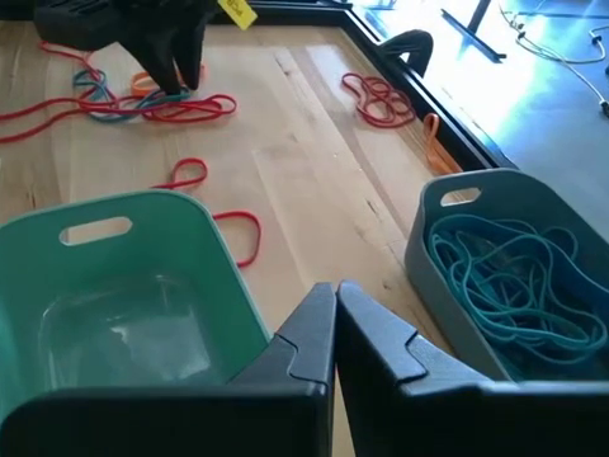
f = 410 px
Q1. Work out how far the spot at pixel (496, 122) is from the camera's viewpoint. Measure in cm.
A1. Looks like 223.9 centimeters.

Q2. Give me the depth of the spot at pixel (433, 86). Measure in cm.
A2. Somewhere near 43.0 centimeters.

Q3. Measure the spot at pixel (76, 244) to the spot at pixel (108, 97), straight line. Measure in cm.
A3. Estimated: 19.7 centimeters.

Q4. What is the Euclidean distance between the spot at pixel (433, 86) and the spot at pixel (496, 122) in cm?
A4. approx 207.0 centimeters

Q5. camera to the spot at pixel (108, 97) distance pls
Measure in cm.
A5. That's 35.1 centimeters.

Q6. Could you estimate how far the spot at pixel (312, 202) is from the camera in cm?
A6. Maybe 31.0 centimeters.

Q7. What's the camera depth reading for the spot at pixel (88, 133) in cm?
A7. The spot at pixel (88, 133) sits about 31.8 centimeters away.

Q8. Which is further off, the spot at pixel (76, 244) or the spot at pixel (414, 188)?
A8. The spot at pixel (414, 188).

